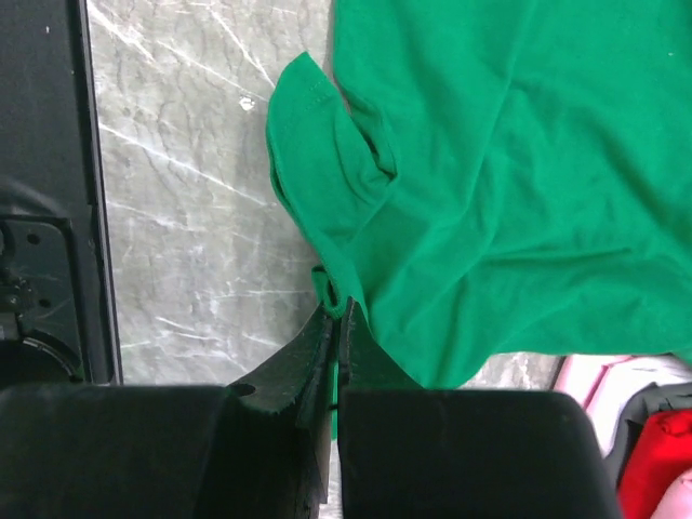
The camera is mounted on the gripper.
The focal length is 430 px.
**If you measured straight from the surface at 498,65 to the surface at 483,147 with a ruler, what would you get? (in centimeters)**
Approx. 4.4 cm

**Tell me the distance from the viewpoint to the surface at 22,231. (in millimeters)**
Approx. 224 mm

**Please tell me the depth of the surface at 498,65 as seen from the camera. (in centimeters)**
Approx. 23.0 cm

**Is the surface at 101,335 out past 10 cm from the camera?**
Yes

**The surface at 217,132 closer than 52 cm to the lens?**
Yes

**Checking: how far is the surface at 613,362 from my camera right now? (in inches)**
Approx. 13.0 in

